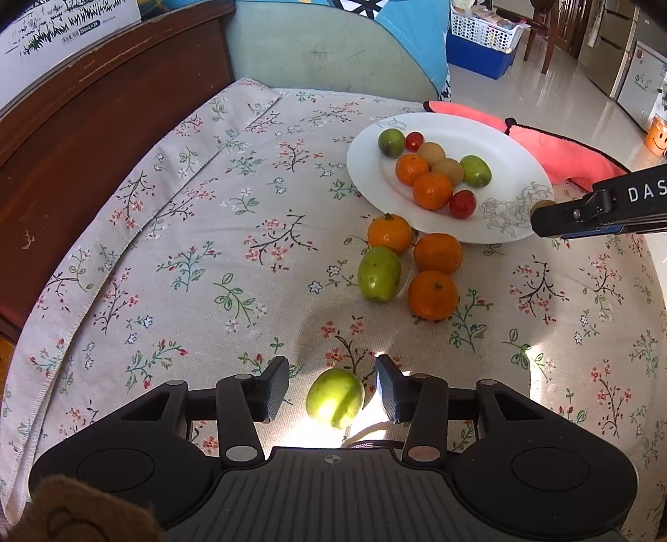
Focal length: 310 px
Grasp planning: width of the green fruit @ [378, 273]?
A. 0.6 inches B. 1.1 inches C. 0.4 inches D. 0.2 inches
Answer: B. 1.1 inches
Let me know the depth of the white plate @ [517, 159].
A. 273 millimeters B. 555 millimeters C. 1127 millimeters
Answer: A. 273 millimeters
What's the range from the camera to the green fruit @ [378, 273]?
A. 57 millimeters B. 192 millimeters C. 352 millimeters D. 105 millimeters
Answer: B. 192 millimeters
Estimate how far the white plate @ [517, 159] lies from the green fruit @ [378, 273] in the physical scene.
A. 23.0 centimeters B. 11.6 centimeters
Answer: A. 23.0 centimeters
